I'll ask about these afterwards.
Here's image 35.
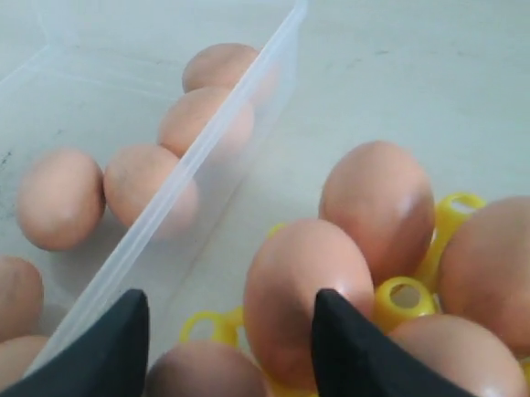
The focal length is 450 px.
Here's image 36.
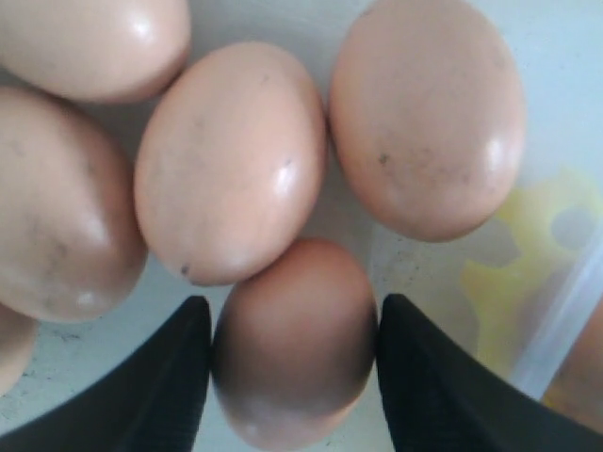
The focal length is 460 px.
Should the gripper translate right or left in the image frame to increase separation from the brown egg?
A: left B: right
A
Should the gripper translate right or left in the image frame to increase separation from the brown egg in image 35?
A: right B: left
B
